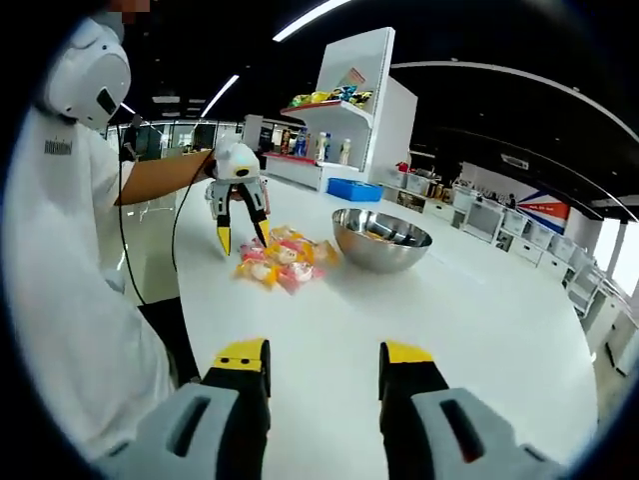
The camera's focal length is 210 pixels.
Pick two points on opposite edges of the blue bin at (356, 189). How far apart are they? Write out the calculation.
True size ≈ 32.0 cm
Edges: (327, 186), (382, 196)
Apparent size = √((382 − 327)² + (196 − 186)²) = 56 px
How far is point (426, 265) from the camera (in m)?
0.48
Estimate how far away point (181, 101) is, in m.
4.12
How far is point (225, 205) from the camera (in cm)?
33.4
